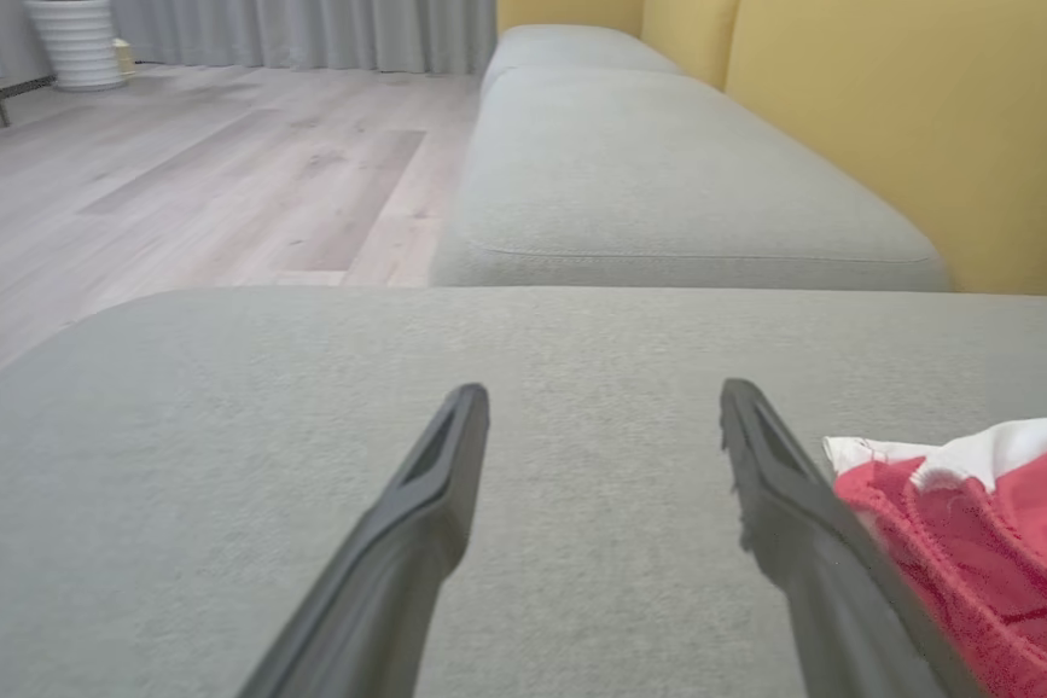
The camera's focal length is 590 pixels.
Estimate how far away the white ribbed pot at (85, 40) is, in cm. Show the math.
Actual size ≈ 29.5 cm
Edges: (45, 49), (115, 35)
Apparent size = sqrt((115 - 45)^2 + (49 - 35)^2) = 71 px
Distance from the camera = focal length * actual size / apparent size = 590 * 29.5 / 71 = 245.1 cm
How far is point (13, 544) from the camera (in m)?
0.215
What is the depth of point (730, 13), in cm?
148.2
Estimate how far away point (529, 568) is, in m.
0.214
